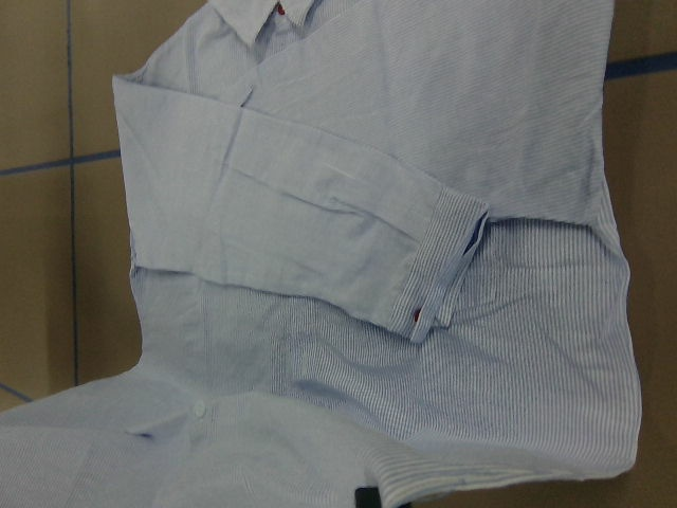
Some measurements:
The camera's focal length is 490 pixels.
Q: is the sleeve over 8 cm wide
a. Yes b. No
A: a
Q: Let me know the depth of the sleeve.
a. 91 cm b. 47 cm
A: b
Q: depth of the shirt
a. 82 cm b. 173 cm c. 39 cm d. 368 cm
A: c
